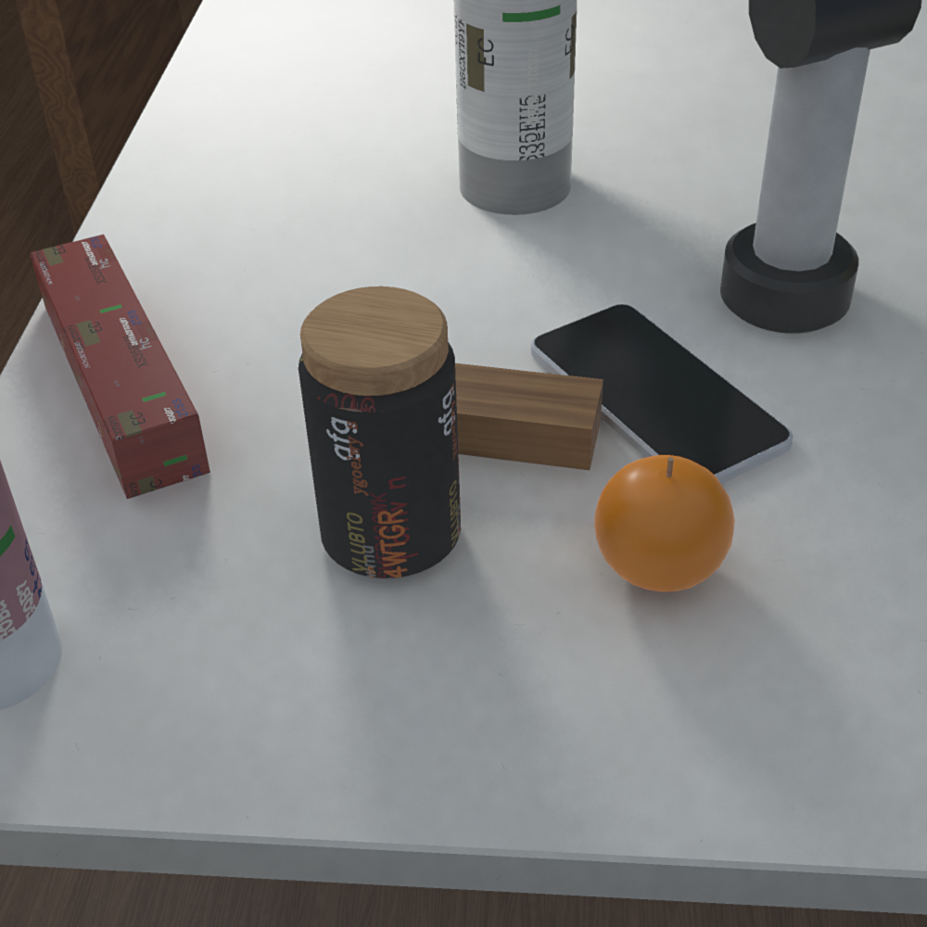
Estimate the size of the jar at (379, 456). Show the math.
True span ≈ 13.6 cm
Edge pixels: (374, 286), (384, 577)
Apparent span = sqrt((384 - 374)^2 + (577 - 286)^2) = 291 px
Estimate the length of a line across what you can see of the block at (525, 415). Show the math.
True span ≈ 4.8 cm
Edge pixels: (520, 460), (530, 372)
Apparent span = sqrt((530 - 520)^2 + (460 - 372)^2) = 89 px
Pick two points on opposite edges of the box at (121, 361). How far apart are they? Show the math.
True span ≈ 4.8 cm
Edge pixels: (77, 380), (161, 344)
Apparent span = sqrt((161 - 77)^2 + (380 - 344)^2) = 91 px
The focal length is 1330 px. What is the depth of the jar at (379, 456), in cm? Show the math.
Distance = focal length * true span / apparent span = 1330 * 13.6 / 291 = 62.2 cm
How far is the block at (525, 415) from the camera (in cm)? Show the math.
Distance = focal length * true span / apparent span = 1330 * 4.8 / 89 = 71.7 cm
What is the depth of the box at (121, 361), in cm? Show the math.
Distance = focal length * true span / apparent span = 1330 * 4.8 / 91 = 70.2 cm
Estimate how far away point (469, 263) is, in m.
0.84
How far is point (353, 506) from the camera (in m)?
0.60
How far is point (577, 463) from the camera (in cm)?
68.8
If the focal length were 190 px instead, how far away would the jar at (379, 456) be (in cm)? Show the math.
Distance = focal length * true span / apparent span = 190 * 13.6 / 291 = 8.9 cm
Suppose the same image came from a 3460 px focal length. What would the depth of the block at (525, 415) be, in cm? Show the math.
Distance = focal length * true span / apparent span = 3460 * 4.8 / 89 = 186.6 cm
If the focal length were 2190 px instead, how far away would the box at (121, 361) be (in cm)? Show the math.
Distance = focal length * true span / apparent span = 2190 * 4.8 / 91 = 115.5 cm
